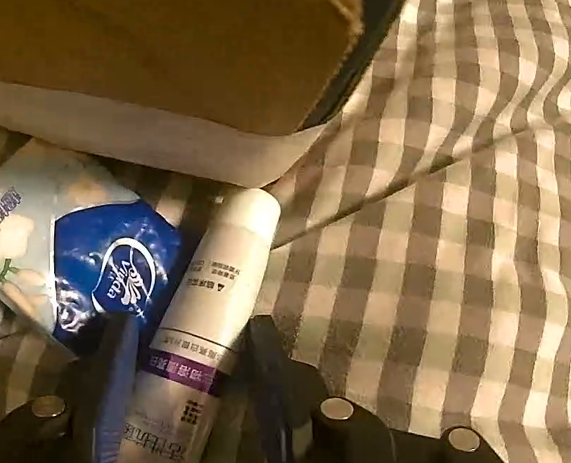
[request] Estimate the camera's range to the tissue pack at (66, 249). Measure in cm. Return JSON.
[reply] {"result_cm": 10.6}
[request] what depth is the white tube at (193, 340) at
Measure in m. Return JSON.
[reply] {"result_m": 0.107}
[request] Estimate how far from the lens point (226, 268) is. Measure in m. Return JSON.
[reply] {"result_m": 0.119}
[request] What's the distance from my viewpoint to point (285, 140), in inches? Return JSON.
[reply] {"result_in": 3.6}
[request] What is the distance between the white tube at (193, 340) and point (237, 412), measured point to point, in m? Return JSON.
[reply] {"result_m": 0.023}
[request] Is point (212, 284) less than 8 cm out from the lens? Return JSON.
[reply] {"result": false}
